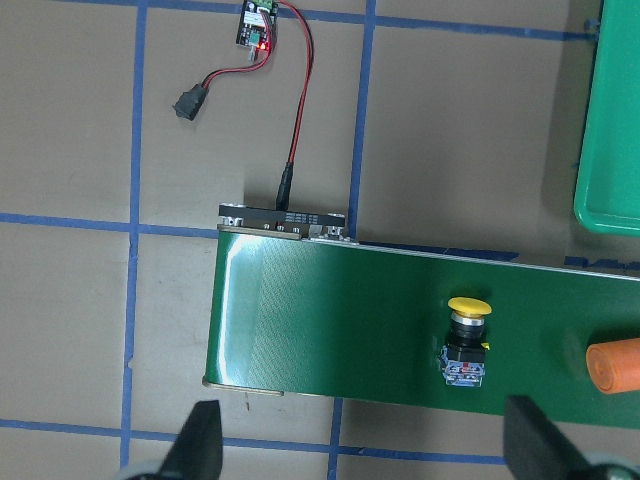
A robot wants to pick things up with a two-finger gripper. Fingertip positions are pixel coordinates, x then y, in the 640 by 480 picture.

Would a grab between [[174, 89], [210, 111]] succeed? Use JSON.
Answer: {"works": true}

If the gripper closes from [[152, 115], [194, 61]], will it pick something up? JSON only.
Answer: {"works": false, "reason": "misses"}

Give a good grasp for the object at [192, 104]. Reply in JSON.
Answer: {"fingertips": [[175, 90], [208, 114]]}

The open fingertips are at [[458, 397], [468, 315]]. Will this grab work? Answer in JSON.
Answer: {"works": false, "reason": "finger_hits_object"}

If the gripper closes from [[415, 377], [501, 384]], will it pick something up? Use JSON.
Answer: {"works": true}

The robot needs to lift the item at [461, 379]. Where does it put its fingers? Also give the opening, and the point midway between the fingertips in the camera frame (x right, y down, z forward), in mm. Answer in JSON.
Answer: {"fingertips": [[471, 387], [478, 295]], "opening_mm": 90, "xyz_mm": [145, 96, 442]}

